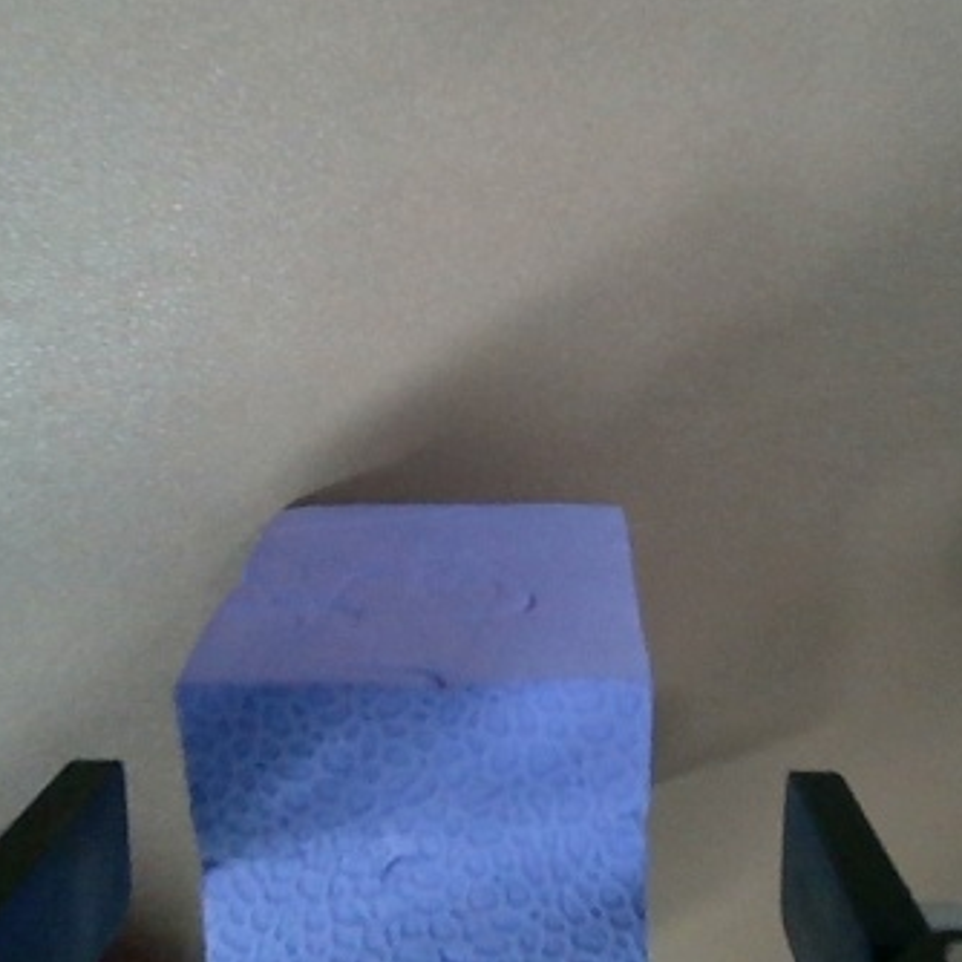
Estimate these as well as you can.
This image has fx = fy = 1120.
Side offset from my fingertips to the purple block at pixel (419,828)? I'd say 0.3 centimeters left.
